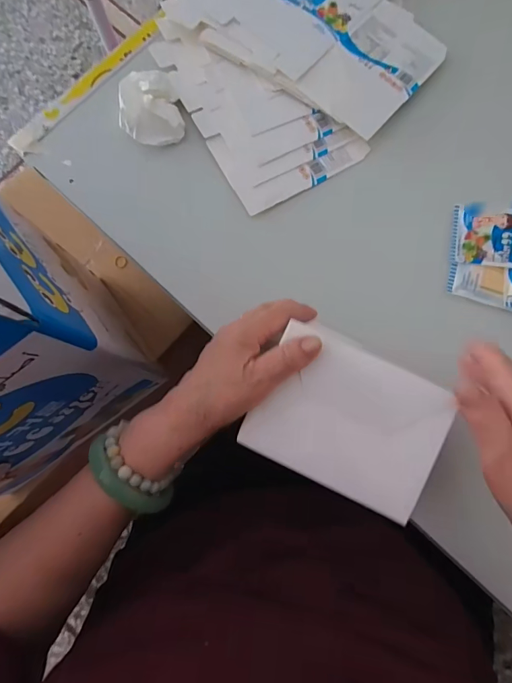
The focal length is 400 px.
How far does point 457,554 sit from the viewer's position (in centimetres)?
39.1

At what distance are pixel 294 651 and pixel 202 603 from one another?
0.199 feet

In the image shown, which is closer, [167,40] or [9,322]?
[9,322]

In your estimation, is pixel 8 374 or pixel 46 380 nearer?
pixel 8 374

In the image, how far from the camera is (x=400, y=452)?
298 millimetres

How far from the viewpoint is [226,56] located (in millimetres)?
445

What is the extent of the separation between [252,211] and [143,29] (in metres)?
0.266

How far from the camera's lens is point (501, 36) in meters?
0.456

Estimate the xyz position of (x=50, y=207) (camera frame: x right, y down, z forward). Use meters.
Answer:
(-0.342, -0.222, 0.658)

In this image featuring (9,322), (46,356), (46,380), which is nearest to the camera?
(9,322)

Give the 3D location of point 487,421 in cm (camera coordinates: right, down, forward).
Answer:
(15.4, 5.3, 26.4)

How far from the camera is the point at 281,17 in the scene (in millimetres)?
444

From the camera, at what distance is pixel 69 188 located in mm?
443

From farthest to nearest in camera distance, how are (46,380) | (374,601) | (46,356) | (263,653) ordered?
1. (46,380)
2. (46,356)
3. (374,601)
4. (263,653)

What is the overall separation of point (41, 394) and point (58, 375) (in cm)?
3.0

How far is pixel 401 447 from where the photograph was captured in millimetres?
299

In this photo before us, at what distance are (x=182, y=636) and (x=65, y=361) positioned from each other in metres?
0.229

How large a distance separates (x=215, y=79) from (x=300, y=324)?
0.321 m

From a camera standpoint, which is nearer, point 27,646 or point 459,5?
point 27,646

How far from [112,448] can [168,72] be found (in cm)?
41.5

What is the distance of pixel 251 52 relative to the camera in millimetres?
440

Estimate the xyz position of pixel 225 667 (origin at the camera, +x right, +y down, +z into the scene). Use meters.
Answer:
(-0.016, 0.172, 0.208)

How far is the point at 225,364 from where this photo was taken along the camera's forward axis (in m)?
0.290
